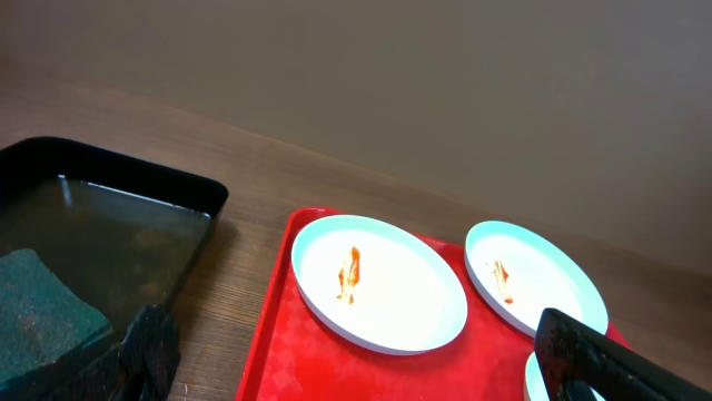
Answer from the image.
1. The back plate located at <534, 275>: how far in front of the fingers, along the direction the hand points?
The remaining forward travel before the fingers are even with the back plate located at <534, 275> is 31.1 cm.
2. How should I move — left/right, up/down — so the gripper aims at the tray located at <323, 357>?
To point right at the tray located at <323, 357>, I need to shift 2.6 cm left and 16.2 cm down.
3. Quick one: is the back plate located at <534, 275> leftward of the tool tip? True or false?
False.
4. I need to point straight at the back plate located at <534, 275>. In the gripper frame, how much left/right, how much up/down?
To center the back plate located at <534, 275> on the tool axis, the gripper moves 23.4 cm right and 22.3 cm down.
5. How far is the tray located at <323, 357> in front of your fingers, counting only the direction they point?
Only counting the approach direction, the tray located at <323, 357> is forward of the fingertip plane by 13.0 cm.
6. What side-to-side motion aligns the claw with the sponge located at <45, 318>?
The lateral move that lines the hand up with the sponge located at <45, 318> is 18.6 cm left.
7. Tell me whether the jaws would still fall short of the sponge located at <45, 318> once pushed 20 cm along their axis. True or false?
False.
